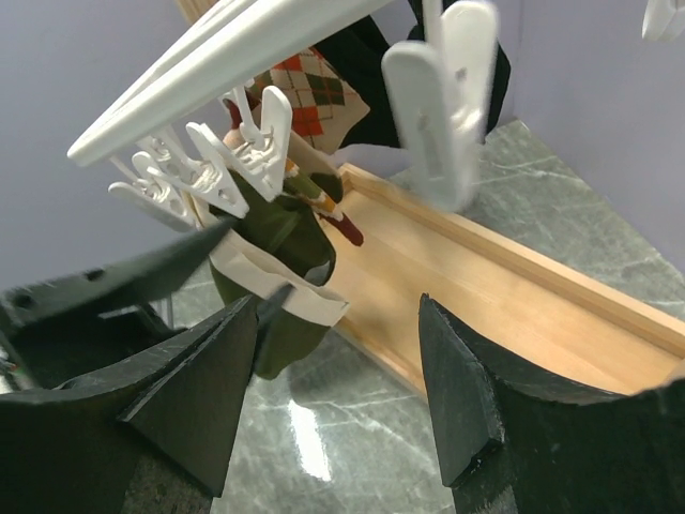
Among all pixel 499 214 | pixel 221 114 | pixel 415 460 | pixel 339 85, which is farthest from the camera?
pixel 499 214

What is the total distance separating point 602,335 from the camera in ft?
1.685

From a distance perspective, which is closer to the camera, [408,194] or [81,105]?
[81,105]

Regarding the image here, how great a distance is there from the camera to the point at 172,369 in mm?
84

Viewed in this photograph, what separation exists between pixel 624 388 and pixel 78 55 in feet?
2.447

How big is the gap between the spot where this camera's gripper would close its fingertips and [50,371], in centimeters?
15.2

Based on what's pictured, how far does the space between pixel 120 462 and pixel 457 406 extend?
0.215 feet

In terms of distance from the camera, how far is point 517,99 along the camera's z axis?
2.473 feet

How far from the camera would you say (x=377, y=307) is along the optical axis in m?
0.620

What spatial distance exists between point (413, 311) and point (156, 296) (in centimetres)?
40.9

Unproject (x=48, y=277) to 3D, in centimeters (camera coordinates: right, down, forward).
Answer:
(-52.6, 4.0, 72.4)

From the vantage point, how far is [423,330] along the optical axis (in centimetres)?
13.6

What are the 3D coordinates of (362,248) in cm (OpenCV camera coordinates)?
(1.8, -0.9, 68.7)

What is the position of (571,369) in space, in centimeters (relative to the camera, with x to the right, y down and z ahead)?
(26.4, 13.8, 50.1)

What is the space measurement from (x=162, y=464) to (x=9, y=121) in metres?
0.633

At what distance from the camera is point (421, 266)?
64.0 cm

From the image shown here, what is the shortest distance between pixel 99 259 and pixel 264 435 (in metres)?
0.435

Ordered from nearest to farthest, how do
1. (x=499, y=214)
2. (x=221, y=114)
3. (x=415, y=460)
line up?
(x=415, y=460), (x=221, y=114), (x=499, y=214)

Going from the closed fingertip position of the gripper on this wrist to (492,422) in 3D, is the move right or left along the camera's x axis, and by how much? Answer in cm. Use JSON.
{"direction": "right", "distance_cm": 2.9}

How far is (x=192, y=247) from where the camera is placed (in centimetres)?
24.5

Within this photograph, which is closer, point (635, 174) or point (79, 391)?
point (79, 391)

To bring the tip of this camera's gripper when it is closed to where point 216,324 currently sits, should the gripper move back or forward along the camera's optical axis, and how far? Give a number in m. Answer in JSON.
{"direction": "back", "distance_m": 0.036}

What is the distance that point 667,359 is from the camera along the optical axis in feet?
1.574

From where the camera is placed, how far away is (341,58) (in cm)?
40.8

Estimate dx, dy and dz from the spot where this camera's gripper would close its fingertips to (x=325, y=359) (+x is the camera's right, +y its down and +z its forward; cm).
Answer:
(-3.0, 13.0, 45.1)

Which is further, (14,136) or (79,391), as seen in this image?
(14,136)

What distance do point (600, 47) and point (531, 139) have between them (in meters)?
0.213
